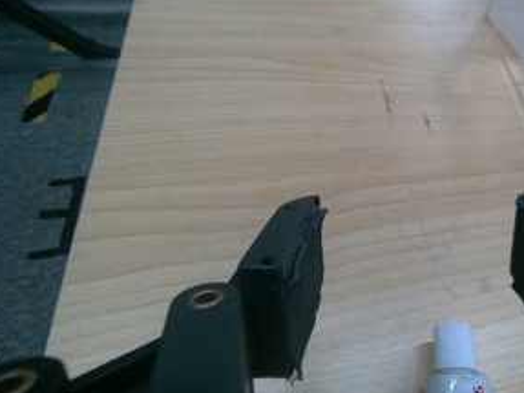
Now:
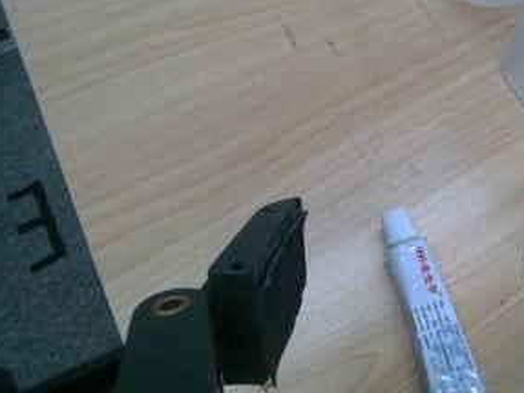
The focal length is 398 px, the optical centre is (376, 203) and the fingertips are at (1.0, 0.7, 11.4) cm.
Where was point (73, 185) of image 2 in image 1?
[99, 163]
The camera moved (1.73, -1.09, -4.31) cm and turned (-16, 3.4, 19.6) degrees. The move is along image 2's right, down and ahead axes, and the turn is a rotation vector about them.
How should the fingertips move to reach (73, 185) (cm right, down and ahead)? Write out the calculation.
In image 1: (99, 163)
Lens distortion: small
Corrected for the turn = (99, 163) rotated by (16, -3.4, -19.6) degrees = (35, 153)
Disparity in x = 35 - 73 = -38 px
Pixels from centre = 35 - 376 = -341 px
Depth = (focal length · move right - pixels from centre · move ahead) / disparity = (398 · 1.73 - (-341) · (-4.31)) / (-38) = (688.54 - 1469.71) / (-38) = -781.17 / (-38) = 20.6 cm
Right of the camera ≈ -15.9 cm
Down from the camera ≈ -0.9 cm
Offset = (right, down, depth) - fingertips = (-15.9, -0.9, 20.6) - (1.0, 0.7, 11.4) = (-16.9, -1.6, 9.2) cm
Between the fingers? no
